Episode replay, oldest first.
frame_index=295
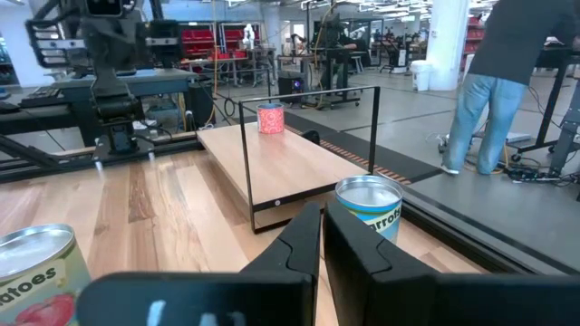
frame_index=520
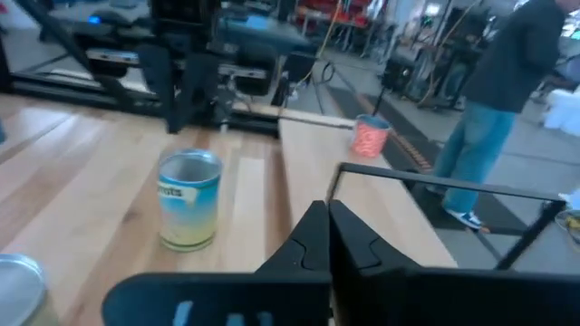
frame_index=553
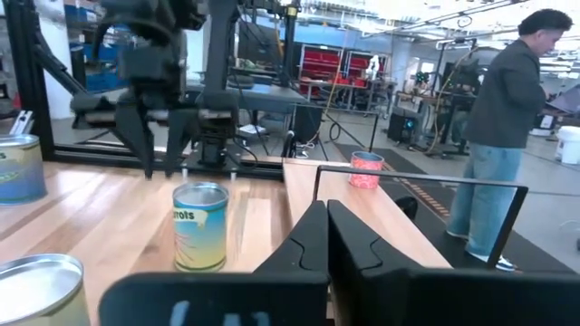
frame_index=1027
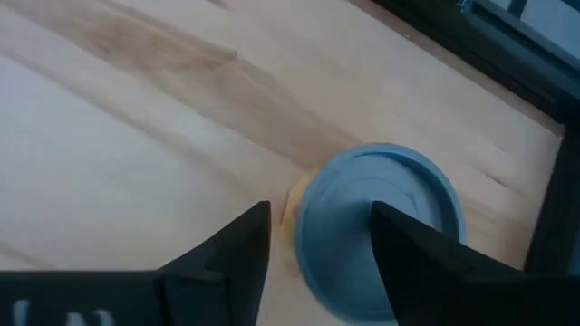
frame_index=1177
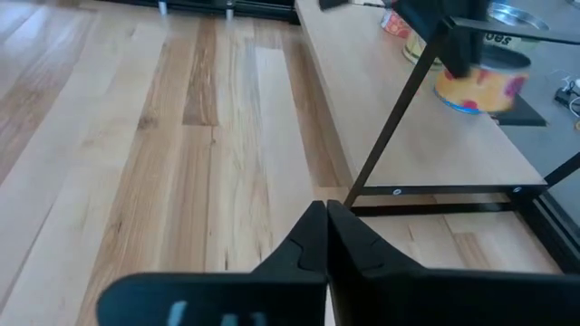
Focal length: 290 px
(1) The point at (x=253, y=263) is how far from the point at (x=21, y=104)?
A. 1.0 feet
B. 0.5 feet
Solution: A. 1.0 feet
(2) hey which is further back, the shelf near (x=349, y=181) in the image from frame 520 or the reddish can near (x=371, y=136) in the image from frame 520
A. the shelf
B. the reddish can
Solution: B. the reddish can
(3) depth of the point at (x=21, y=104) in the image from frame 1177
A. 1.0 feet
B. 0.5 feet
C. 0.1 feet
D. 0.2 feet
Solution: A. 1.0 feet
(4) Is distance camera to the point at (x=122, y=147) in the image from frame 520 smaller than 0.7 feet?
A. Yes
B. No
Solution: B. No
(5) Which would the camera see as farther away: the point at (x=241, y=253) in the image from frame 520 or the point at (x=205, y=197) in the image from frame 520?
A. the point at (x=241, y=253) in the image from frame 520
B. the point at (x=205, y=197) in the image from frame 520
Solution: A. the point at (x=241, y=253) in the image from frame 520
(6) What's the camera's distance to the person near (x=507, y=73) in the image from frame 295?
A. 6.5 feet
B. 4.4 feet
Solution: A. 6.5 feet
